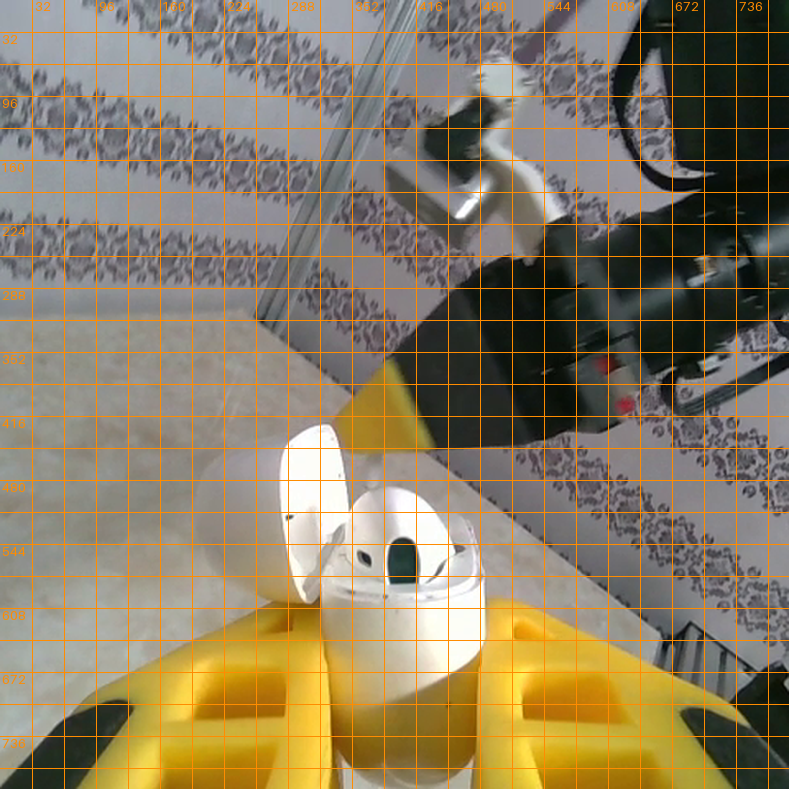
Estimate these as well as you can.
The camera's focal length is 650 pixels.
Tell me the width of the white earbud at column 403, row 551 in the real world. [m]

0.013 meters

